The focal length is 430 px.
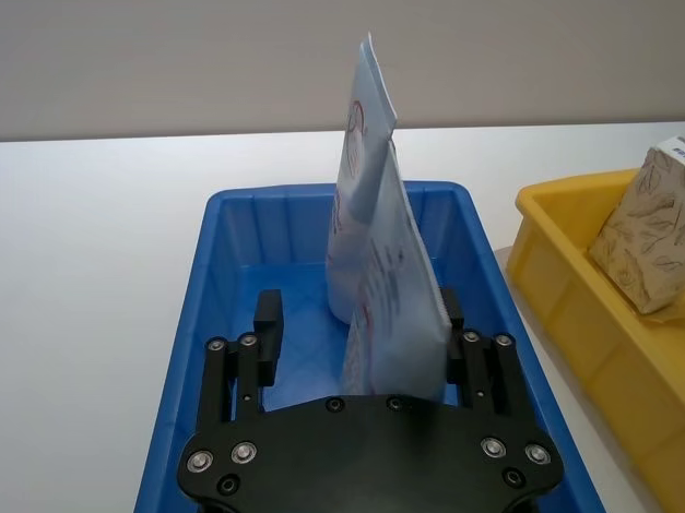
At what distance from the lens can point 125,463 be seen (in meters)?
0.25

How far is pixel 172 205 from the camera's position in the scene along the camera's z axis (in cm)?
40.0

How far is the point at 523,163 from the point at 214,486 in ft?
1.51

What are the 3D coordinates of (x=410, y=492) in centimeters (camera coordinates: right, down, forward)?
(1.6, 5.5, 9.9)

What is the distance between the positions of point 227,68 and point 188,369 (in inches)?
12.96

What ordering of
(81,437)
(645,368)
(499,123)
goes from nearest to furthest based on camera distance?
(645,368) → (81,437) → (499,123)

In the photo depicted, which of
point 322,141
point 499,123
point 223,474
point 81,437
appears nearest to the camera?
point 223,474

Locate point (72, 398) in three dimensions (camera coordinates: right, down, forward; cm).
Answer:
(-17.4, 9.2, 27.4)

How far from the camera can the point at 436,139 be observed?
490mm

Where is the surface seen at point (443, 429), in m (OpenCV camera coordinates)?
(0.027, 0.046, 0.115)

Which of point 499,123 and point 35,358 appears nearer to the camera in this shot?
point 35,358

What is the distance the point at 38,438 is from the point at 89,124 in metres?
0.33

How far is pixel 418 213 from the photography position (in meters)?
0.33

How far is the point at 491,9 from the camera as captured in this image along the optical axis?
16.67 inches

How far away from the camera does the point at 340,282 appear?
27.2 centimetres

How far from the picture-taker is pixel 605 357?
0.844 feet

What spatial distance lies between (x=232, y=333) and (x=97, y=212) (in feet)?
0.62

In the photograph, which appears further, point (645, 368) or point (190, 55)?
point (190, 55)

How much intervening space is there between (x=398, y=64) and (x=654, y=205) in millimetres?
280

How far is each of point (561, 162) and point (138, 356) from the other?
0.46 metres

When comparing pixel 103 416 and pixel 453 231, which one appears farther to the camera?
pixel 453 231

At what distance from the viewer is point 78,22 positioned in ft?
1.24

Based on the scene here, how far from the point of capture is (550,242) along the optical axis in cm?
28.2
